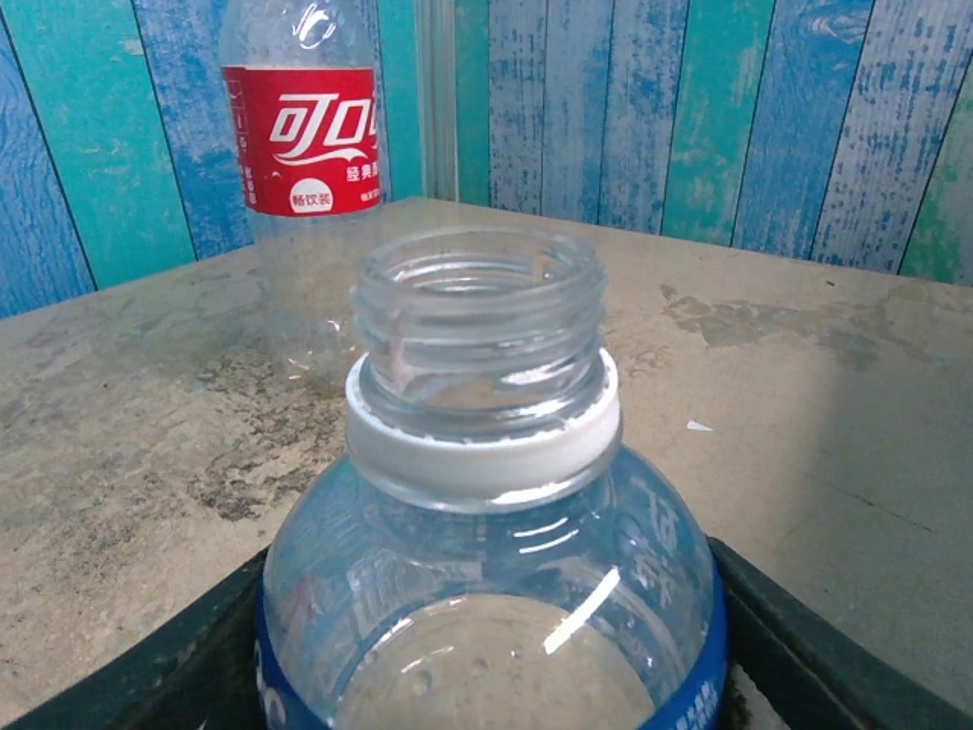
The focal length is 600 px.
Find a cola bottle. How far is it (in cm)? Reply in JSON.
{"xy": [295, 57], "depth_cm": 25.7}
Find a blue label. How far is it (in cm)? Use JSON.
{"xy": [690, 707], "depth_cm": 6.4}
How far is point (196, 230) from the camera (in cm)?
56.4
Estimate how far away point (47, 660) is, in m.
0.193
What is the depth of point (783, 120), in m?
0.583
